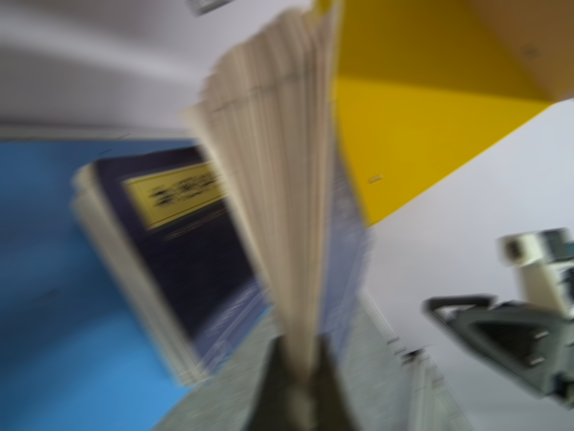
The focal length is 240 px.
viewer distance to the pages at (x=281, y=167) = 7 cm
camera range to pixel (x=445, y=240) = 53 cm
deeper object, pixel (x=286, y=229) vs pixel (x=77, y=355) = pixel (x=77, y=355)
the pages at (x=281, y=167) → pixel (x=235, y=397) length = 34 cm
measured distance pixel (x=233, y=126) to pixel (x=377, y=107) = 19 cm
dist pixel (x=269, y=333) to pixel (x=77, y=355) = 28 cm
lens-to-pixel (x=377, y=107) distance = 22 cm
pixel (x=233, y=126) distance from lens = 7 cm
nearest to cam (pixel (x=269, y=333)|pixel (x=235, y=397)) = pixel (x=235, y=397)
